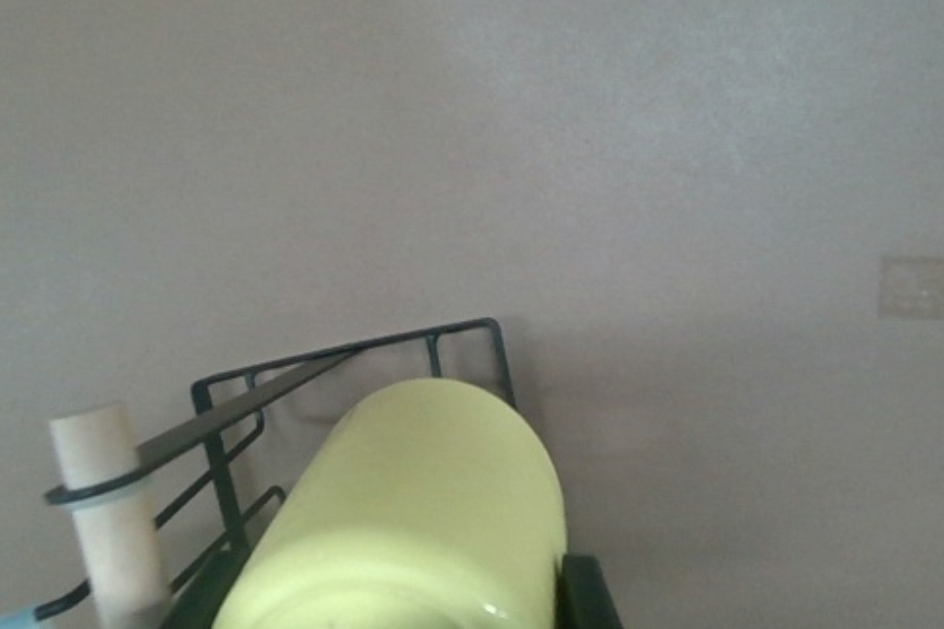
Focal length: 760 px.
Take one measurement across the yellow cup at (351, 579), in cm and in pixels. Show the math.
Actual size ≈ 5.4 cm
Edges: (239, 579), (555, 579)
Apparent size = 555 - 239 = 316 px
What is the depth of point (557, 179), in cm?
29.6
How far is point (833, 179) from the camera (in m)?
0.282
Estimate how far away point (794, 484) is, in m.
0.295
